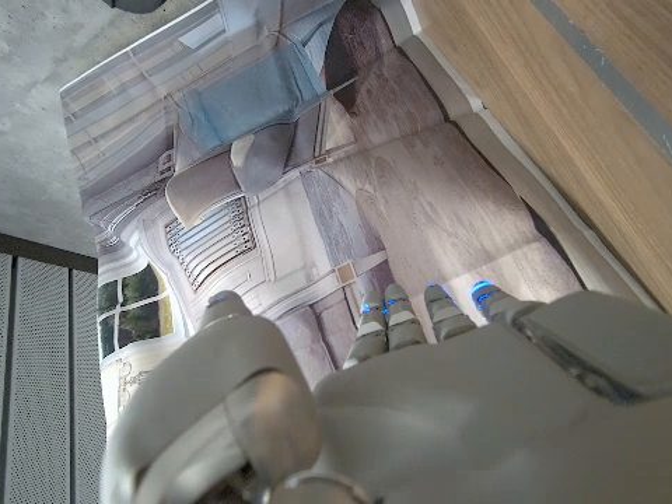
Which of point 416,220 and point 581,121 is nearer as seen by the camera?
point 581,121

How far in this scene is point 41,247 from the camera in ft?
4.015

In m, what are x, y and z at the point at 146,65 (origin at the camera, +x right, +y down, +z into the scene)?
(-0.468, -0.421, 0.764)

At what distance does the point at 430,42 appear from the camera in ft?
1.957

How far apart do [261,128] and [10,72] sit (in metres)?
0.708

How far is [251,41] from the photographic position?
2.563ft

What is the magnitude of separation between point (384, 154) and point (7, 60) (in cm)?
97.8

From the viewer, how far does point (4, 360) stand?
0.974 m

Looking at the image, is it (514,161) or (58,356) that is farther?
(58,356)

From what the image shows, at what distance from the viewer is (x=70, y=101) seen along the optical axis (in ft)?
2.623

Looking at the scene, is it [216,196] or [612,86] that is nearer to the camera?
[612,86]

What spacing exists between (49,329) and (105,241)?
688 mm

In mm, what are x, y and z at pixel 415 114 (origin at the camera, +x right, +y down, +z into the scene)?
(125, -201, 511)

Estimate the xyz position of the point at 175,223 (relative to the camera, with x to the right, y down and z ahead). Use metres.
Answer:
(-0.307, -0.050, 0.583)

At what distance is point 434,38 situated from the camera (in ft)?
1.903

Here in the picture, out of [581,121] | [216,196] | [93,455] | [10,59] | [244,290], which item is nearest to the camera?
[581,121]

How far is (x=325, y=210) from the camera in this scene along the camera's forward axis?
18.28 inches

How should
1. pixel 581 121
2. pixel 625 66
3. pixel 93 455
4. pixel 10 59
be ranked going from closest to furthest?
pixel 625 66 < pixel 581 121 < pixel 10 59 < pixel 93 455

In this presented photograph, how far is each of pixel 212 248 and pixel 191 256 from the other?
0.180ft

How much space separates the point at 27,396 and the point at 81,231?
60.3 centimetres

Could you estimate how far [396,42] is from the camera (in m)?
0.634

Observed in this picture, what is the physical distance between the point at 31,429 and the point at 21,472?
113mm

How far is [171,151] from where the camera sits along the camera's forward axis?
2.449ft
